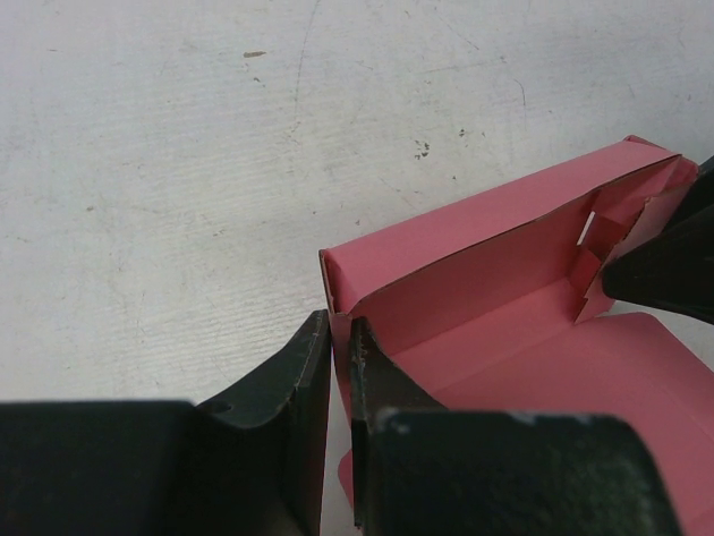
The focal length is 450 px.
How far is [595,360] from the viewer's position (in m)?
0.19

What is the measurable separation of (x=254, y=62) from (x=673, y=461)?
27.4 cm

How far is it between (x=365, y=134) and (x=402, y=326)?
119mm

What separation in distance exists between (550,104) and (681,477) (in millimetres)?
198

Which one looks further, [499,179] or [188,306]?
[499,179]

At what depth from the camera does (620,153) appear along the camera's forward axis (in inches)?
6.00

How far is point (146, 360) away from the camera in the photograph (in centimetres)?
20.6

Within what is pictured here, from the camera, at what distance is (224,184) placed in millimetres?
232

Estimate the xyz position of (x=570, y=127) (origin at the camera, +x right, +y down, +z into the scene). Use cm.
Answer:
(12.3, -8.1, 25.5)

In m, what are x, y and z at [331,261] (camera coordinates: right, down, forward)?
(-0.007, -0.002, 0.128)

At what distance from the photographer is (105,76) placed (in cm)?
24.4

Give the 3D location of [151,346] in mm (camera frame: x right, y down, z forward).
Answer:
(-97, 37, 208)

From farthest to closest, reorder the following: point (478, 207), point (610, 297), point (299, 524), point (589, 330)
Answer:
point (589, 330) > point (610, 297) > point (478, 207) > point (299, 524)

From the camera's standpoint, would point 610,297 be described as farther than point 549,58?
No

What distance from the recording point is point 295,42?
10.16 inches

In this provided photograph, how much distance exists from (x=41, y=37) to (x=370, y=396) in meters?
0.29

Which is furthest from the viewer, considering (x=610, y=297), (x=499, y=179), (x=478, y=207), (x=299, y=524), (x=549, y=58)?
(x=549, y=58)

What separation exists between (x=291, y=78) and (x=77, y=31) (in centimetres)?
12.4

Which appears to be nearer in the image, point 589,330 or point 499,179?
point 589,330

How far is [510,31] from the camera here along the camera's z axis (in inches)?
10.65

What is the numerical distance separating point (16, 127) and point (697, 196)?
0.32m

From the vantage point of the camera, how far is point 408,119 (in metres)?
0.25

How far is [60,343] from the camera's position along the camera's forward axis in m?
0.21
